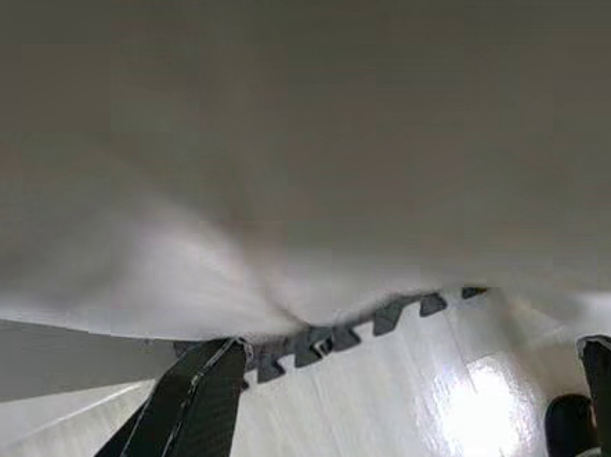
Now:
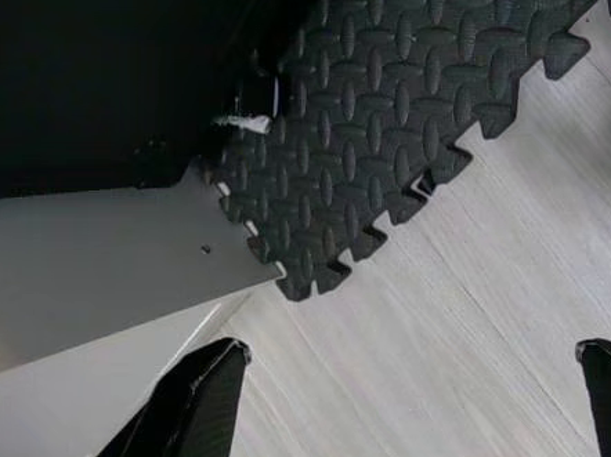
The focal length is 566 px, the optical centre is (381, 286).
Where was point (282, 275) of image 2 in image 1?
hidden
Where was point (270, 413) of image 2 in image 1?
out of view
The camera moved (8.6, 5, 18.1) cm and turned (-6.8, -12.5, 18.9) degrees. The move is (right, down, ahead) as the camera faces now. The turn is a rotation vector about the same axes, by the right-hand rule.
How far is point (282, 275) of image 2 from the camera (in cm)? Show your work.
Match in image 1: hidden, so can't triangulate
Depth ≈ 63.0 cm
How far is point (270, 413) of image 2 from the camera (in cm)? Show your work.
Match in image 1: out of view, so can't triangulate
Depth ≈ 71.5 cm
